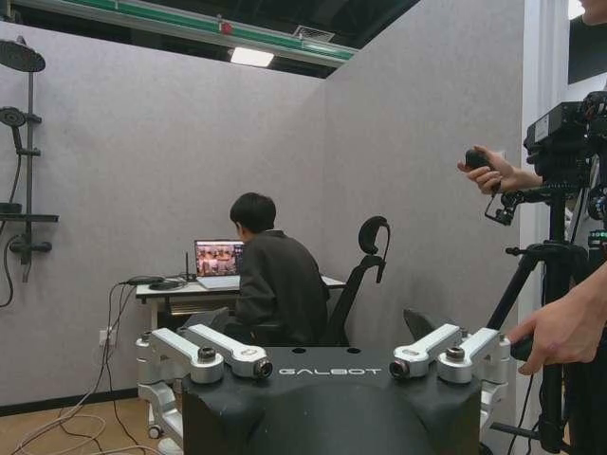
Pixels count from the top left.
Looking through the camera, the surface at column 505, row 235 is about 1.36 m away.
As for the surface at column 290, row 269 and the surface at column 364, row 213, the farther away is the surface at column 364, row 213.
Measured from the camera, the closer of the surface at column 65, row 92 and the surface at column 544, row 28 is the surface at column 544, row 28.
